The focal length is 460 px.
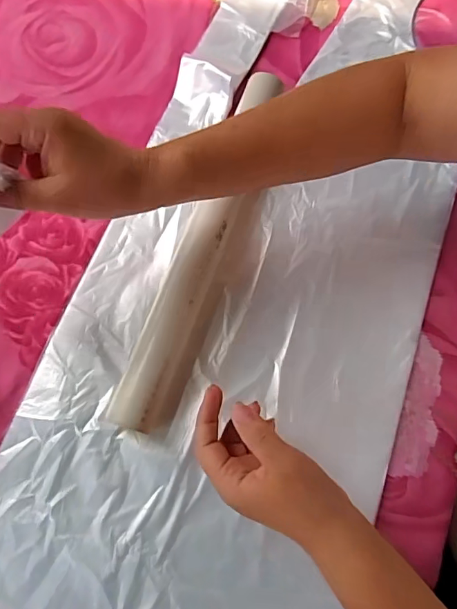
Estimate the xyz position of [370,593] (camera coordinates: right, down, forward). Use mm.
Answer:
(86, 175, 281)

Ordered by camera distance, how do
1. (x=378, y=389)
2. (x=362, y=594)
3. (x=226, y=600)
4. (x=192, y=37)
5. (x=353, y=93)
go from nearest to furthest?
1. (x=362, y=594)
2. (x=353, y=93)
3. (x=226, y=600)
4. (x=378, y=389)
5. (x=192, y=37)

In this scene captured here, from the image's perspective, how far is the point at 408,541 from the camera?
14.69 inches

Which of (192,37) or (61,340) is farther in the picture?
(192,37)

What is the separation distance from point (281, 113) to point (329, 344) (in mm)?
203

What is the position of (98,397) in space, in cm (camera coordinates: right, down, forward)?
(-11.1, 8.0, 39.7)

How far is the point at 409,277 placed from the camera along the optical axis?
17.21 inches

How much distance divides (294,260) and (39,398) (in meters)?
0.259

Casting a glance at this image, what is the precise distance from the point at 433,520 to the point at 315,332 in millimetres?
180

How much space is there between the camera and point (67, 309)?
42.1 centimetres

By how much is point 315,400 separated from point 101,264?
23.2cm

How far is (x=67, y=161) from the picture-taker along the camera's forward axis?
0.958 ft

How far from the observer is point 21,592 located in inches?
14.00

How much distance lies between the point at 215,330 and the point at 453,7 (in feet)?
1.529

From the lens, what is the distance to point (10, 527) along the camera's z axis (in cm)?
36.9

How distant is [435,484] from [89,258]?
0.368 meters

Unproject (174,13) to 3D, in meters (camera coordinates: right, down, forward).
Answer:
(-0.061, -0.334, 0.532)

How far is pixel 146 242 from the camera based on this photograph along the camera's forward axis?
44.0 cm

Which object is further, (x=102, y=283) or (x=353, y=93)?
(x=102, y=283)

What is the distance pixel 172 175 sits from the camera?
31.1cm

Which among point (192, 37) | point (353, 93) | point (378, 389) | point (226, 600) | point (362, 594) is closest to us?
point (362, 594)

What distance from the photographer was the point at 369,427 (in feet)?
1.310

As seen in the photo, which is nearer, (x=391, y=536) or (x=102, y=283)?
(x=391, y=536)
